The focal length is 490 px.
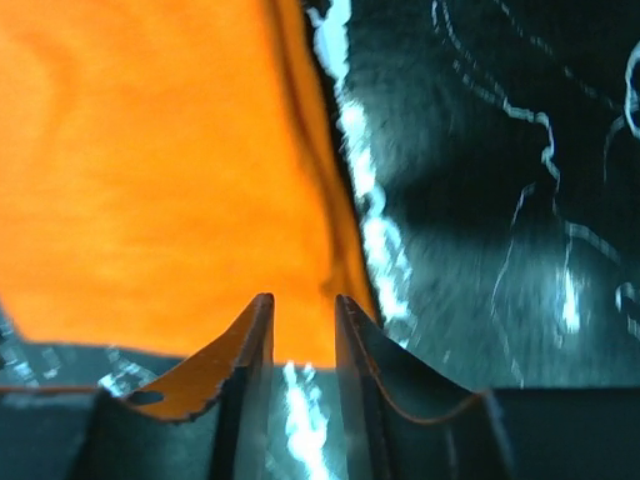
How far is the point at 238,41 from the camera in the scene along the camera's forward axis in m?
0.154

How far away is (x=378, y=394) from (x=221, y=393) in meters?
0.025

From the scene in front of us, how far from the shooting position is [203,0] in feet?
0.504

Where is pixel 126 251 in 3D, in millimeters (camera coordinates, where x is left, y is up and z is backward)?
(87, -5, -217)

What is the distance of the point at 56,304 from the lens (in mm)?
256

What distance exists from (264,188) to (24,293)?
17.4 centimetres

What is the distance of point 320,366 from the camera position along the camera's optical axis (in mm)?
202

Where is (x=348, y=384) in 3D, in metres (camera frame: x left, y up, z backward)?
(-0.007, -0.035, -0.119)

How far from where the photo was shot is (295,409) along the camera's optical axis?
0.754ft

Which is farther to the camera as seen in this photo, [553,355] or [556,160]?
[553,355]

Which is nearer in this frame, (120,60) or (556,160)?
(556,160)

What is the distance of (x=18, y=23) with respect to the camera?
0.613 feet

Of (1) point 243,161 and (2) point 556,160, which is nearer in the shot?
(2) point 556,160

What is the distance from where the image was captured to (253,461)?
0.333ft

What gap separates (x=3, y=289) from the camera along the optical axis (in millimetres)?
268

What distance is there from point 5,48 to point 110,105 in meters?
0.055

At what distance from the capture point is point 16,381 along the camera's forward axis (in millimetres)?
344

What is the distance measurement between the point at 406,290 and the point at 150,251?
11.1 cm

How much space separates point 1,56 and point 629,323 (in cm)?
25.2

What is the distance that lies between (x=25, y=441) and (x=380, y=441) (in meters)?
0.047

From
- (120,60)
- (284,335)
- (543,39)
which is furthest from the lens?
(284,335)

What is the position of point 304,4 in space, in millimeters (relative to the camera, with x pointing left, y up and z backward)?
(5, 74, -153)

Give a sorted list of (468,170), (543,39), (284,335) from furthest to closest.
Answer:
(284,335)
(468,170)
(543,39)
